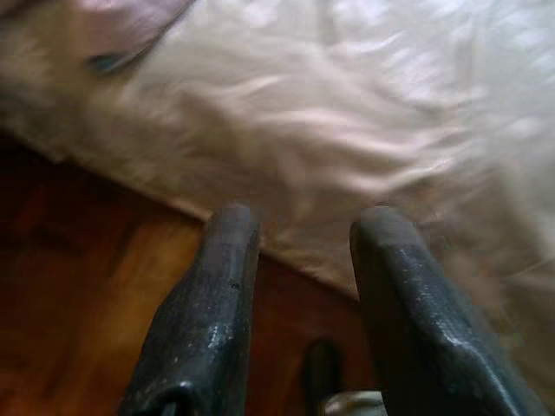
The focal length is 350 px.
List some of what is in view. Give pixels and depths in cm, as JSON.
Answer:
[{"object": "brown wooden floor", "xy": [79, 287], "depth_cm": 82.3}]

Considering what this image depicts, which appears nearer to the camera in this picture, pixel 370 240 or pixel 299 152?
pixel 370 240

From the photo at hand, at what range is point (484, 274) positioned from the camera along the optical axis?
0.36 meters

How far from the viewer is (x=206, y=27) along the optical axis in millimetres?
352

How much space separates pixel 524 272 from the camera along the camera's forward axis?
34.1cm

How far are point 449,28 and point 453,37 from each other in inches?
0.47

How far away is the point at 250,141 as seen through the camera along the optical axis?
0.35m

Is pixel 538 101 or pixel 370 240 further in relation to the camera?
pixel 538 101

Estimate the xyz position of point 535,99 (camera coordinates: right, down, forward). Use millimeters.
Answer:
(249, -106, 334)

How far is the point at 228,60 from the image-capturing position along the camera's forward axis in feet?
1.14

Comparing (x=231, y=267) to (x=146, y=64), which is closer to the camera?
(x=231, y=267)

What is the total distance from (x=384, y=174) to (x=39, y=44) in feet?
1.22

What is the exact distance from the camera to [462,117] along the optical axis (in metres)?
0.33

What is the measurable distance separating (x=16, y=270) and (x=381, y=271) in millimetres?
1023

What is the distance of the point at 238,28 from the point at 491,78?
0.26 m

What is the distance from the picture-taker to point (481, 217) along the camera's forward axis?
1.064 feet

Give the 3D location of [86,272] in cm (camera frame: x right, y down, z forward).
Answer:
(-45.2, 15.2, 82.5)

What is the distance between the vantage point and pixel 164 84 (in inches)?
13.82
